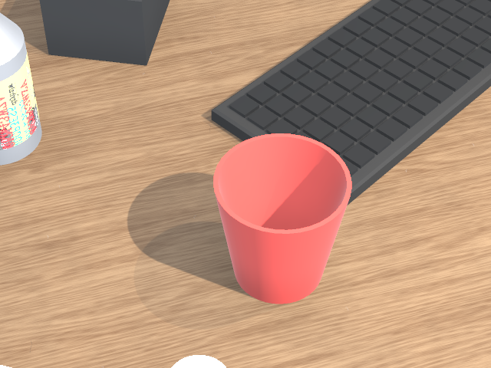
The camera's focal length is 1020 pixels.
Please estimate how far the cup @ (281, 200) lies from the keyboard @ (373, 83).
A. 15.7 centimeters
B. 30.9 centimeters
A.
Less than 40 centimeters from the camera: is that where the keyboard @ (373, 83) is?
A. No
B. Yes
A.
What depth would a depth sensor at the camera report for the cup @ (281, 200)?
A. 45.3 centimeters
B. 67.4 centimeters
B.
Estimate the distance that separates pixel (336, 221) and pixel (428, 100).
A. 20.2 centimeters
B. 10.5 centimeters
A.
